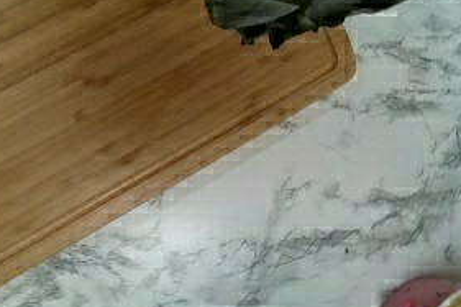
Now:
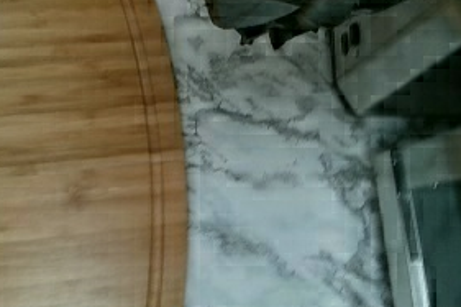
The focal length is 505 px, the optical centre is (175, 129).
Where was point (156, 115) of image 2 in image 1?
out of view
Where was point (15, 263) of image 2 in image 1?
[213, 65]
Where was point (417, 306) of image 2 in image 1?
out of view
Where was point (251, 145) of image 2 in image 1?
out of view
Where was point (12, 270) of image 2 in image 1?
[213, 71]
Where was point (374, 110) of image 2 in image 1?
out of view
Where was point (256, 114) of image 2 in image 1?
out of view
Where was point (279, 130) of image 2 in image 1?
out of view
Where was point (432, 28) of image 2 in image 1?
out of view
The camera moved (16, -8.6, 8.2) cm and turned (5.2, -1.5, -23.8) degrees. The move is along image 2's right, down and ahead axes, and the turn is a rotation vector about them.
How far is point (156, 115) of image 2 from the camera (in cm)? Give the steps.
Same point in image 1: out of view, so can't triangulate
Depth by eye ≈ 37.4 cm
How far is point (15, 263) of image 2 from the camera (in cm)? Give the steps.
Same point in image 1: (213, 65)
Lens distortion: small
Without the rotation = (213, 65) rotated by (-5.2, 1.5, 23.8) degrees = (239, 133)
Shift in x = 239 − 15 = 224 px
Pixels from centre = 239 − 175 = 64 px
Depth = (focal length × move right − pixels from centre × move ahead) / shift = (505 × 16 − 64 × 8.2) / 224 = (8080 − 524.8) / 224 = 7555.2 / 224 = 33.7 cm
